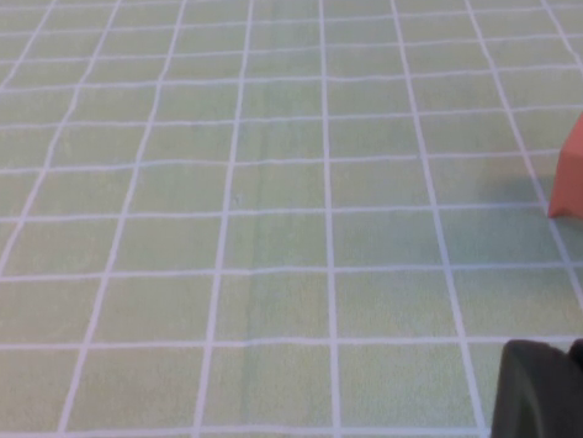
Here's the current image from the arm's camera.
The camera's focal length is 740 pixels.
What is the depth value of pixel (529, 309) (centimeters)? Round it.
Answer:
Its depth is about 30 centimeters.
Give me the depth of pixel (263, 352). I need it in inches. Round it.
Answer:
Close to 11 inches.
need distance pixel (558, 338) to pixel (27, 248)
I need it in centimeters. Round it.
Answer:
I'd say 24 centimeters.
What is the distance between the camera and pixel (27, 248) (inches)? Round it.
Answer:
About 14 inches from the camera.
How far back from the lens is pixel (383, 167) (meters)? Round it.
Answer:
Estimated at 0.38 meters.
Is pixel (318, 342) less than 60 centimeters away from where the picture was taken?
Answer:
yes
